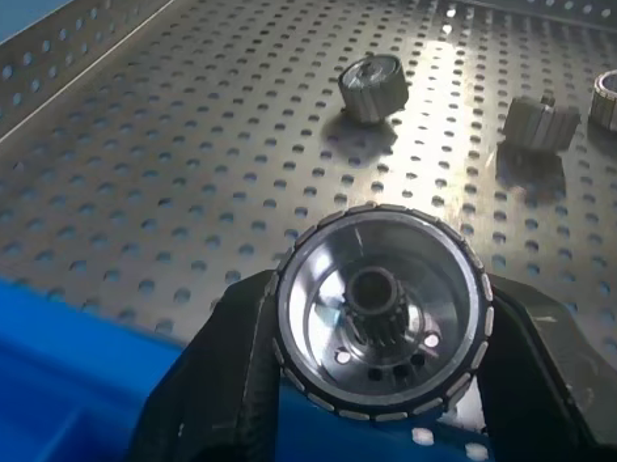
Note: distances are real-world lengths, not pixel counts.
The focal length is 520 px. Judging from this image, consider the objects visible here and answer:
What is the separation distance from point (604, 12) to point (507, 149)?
8.62 inches

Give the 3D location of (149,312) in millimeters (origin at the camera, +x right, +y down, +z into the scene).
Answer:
(-61, 32, 197)

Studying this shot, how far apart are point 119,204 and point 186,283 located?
2.25 inches

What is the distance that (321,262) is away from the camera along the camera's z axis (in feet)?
0.321

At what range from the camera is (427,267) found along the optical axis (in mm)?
93

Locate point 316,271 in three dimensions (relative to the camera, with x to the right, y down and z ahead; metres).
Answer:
(0.001, 0.008, 0.098)

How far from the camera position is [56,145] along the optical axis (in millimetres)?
262

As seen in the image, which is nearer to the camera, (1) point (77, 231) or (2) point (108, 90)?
(1) point (77, 231)

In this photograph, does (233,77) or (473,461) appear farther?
(233,77)

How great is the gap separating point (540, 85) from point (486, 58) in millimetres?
43

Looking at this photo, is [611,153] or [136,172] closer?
[136,172]

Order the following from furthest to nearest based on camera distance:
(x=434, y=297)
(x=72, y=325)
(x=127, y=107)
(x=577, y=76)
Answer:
(x=577, y=76) > (x=127, y=107) > (x=72, y=325) > (x=434, y=297)

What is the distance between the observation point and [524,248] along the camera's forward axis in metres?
0.233

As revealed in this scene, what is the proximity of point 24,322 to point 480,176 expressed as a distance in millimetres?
222

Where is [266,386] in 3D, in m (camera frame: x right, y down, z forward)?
(-0.006, 0.024, 0.077)

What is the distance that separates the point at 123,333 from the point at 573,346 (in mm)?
89

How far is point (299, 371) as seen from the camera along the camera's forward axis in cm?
8.4

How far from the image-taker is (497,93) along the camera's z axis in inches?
12.83

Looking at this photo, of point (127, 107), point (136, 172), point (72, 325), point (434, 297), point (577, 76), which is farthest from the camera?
point (577, 76)

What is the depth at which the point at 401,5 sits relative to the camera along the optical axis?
411mm

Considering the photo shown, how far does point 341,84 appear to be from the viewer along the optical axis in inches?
11.18

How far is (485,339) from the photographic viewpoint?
0.267 feet

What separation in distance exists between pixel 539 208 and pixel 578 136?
81 mm
